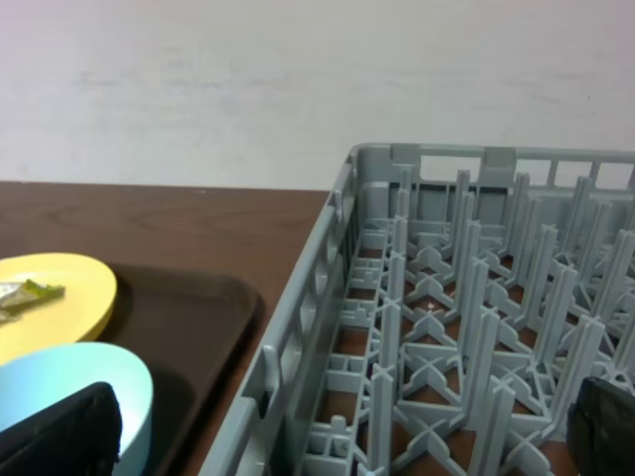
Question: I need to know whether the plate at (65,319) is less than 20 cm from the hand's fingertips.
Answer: No

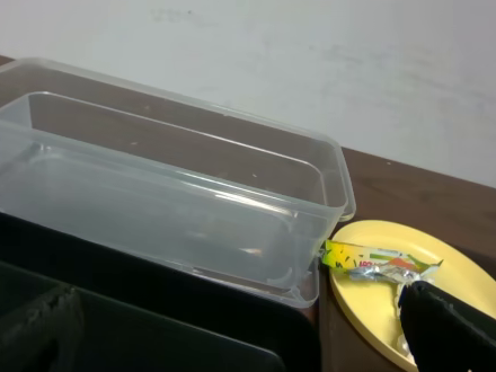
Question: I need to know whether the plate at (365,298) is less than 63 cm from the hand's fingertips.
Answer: Yes

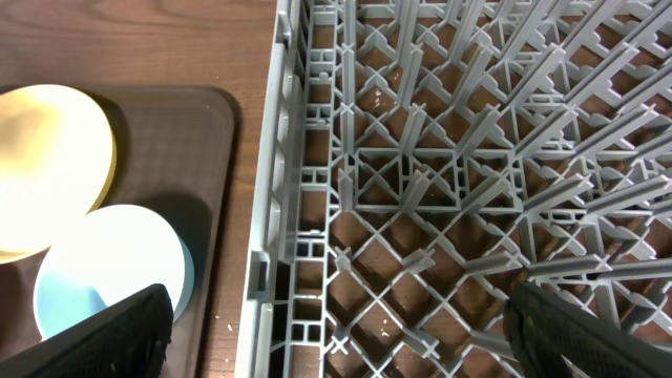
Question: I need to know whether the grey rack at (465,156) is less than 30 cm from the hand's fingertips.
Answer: Yes

